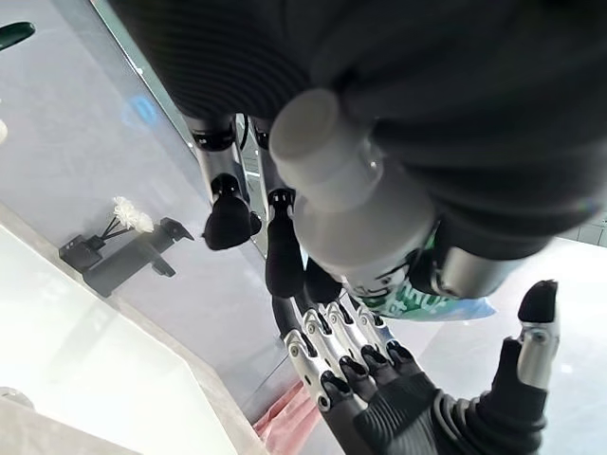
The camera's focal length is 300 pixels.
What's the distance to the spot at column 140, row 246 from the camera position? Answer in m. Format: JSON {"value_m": 0.497}
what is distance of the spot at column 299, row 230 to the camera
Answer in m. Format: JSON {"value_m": 0.083}
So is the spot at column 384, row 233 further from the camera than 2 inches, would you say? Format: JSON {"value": true}
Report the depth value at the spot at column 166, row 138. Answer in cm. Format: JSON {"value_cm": 54.0}
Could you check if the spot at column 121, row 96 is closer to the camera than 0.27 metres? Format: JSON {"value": false}
